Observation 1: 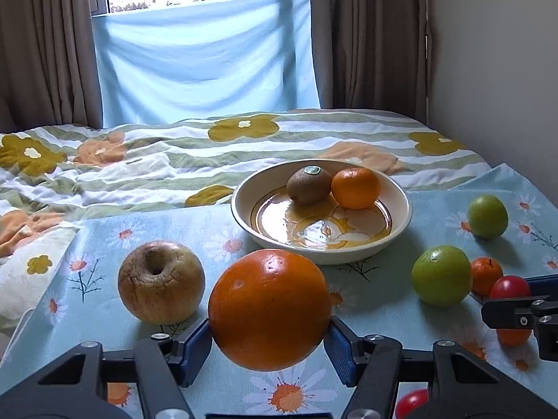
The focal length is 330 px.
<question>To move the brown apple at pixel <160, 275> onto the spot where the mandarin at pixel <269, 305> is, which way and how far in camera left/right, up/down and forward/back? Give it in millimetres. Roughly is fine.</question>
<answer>83 to the right; 2 down; 114 back</answer>
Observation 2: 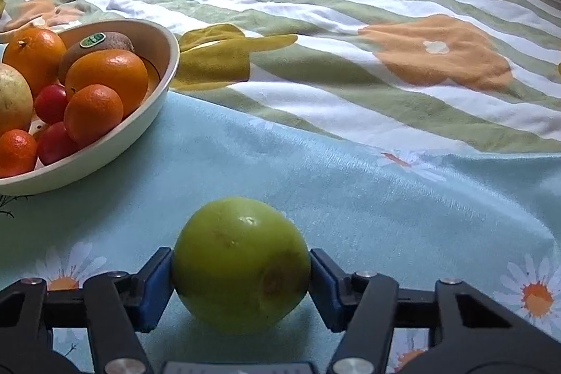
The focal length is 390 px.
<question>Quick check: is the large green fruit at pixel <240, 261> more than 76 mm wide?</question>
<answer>No</answer>
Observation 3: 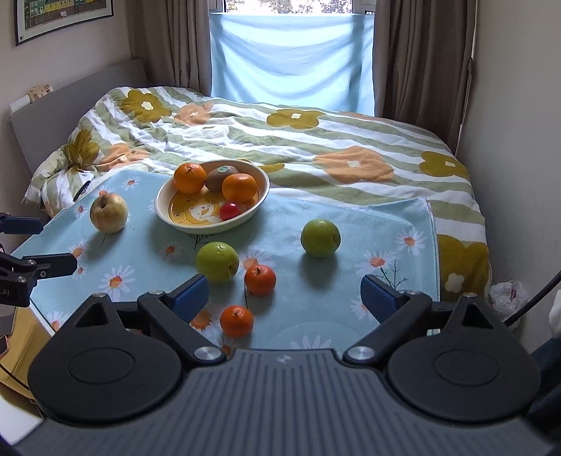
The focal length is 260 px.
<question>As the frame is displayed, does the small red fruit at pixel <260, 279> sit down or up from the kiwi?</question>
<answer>down</answer>
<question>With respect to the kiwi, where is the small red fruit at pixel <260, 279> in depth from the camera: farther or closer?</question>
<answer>closer</answer>
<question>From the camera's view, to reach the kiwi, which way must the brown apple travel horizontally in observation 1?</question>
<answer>right</answer>
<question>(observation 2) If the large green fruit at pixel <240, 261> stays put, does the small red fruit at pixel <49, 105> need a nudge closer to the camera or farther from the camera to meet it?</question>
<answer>closer</answer>
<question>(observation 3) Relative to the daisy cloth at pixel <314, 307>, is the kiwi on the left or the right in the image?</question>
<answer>left</answer>
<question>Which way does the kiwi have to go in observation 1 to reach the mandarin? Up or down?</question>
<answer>down</answer>
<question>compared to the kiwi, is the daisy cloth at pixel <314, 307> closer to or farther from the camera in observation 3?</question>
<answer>closer</answer>
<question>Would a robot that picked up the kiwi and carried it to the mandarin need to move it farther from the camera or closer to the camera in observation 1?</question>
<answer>closer</answer>
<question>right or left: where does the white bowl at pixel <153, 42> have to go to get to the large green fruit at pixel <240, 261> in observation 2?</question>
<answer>right</answer>
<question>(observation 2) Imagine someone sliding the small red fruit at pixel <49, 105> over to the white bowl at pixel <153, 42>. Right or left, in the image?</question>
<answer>right</answer>
